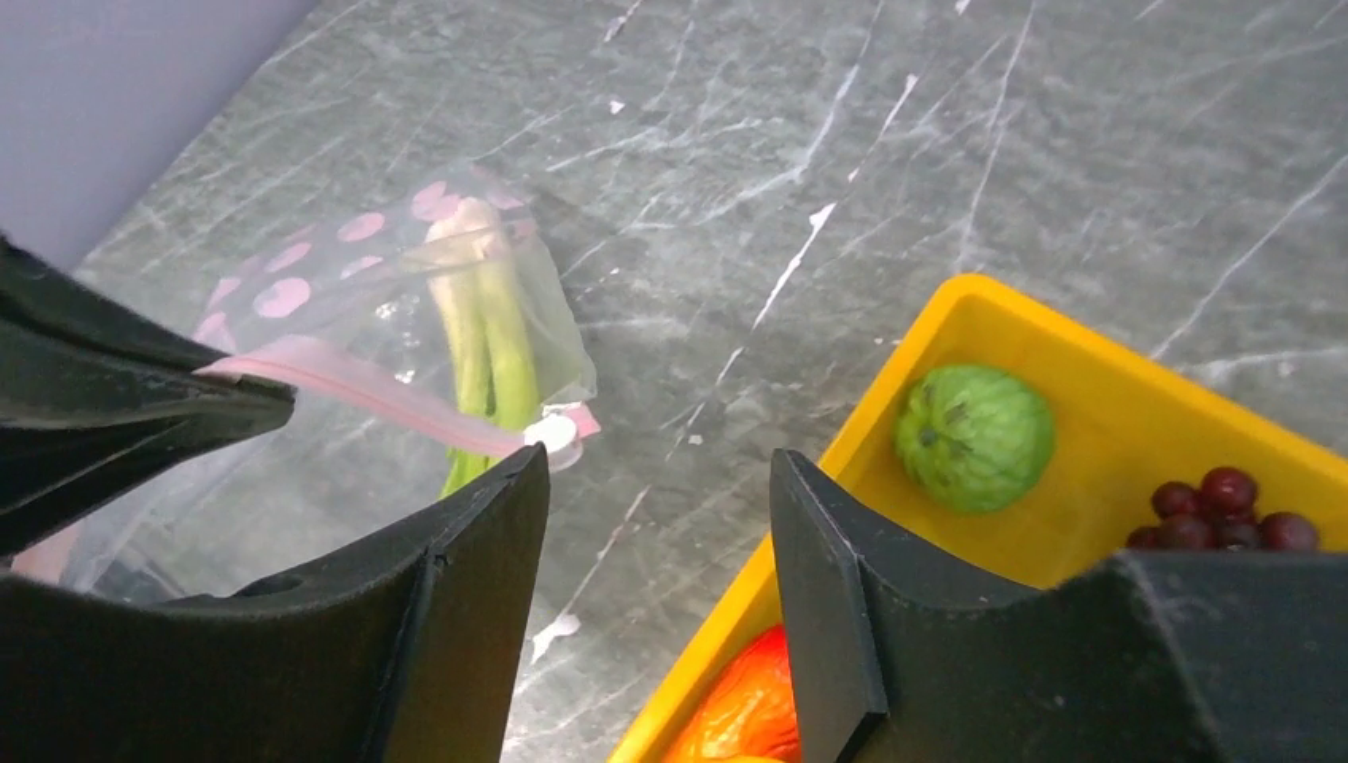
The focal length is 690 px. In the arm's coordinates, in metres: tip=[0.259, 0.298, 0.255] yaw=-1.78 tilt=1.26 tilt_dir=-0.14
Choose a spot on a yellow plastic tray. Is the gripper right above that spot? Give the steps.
Yellow plastic tray: pixel (1148, 429)
Where the gripper would land: (772, 577)
Gap right in the picture ≈ 0.188 m
Gap up in the picture ≈ 0.061 m
Picture right, in the arm's axes = (cos(yaw), sin(yaw)) = (cos(-1.78), sin(-1.78)) = (-0.208, -0.978)
Picture up, in the arm's axes = (-sin(yaw), cos(yaw)) = (0.978, -0.208)
Move = gap right × picture right + gap up × picture up = 0.188 × (-0.208, -0.978) + 0.061 × (0.978, -0.208) = (0.021, -0.197) m
Target = tip + move = (0.259, 0.298) + (0.021, -0.197) = (0.280, 0.101) m
Length of the move = √(0.021² + (-0.197)²) = 0.198 m
Lined up (within 0.02 m)? 0.198 ≥ 0.02, so no
